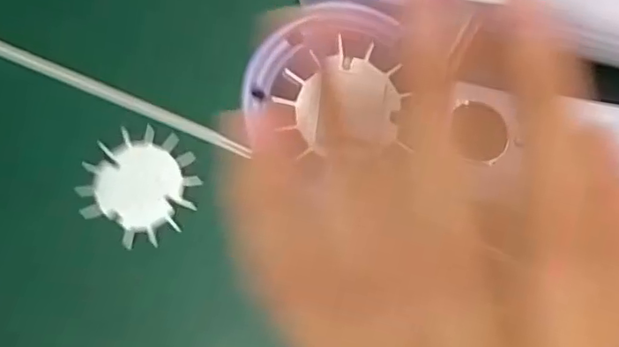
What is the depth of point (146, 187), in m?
0.223
